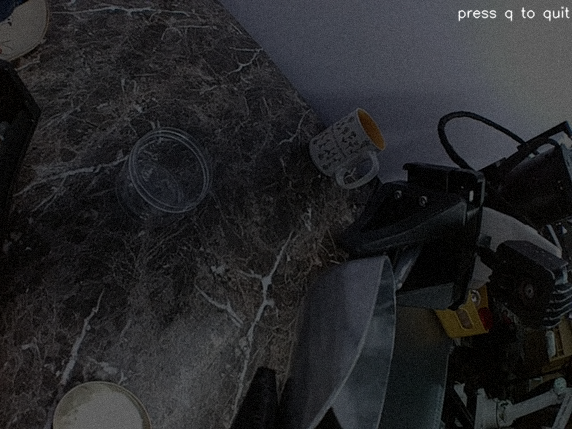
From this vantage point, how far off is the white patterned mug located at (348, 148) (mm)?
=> approx. 510 mm
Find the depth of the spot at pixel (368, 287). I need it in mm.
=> approx. 97 mm
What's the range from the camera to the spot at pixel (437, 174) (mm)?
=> approx. 191 mm
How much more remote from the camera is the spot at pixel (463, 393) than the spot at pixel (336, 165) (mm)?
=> approx. 126 mm
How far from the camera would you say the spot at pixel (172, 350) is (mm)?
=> approx. 260 mm
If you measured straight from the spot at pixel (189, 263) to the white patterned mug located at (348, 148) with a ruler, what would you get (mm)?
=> approx. 335 mm
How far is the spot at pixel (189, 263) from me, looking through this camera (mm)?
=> approx. 311 mm
